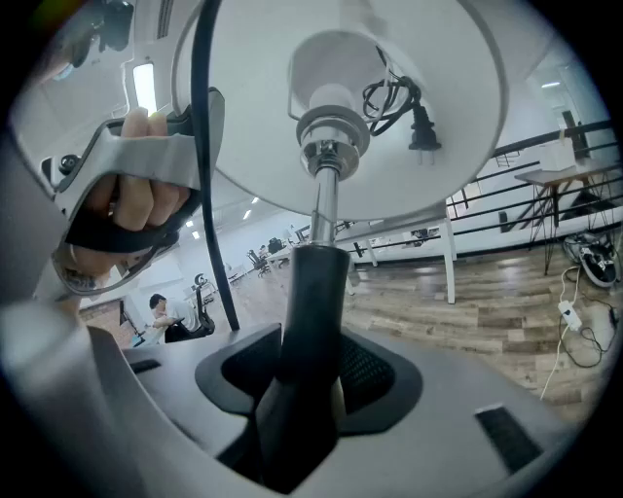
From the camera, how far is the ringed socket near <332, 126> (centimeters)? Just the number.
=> 9.6
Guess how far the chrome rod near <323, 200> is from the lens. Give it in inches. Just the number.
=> 3.6
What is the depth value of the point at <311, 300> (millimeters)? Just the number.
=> 78
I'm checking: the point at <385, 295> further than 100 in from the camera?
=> No.
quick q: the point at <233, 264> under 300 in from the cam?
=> Yes.
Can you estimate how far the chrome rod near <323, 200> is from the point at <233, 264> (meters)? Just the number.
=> 5.323
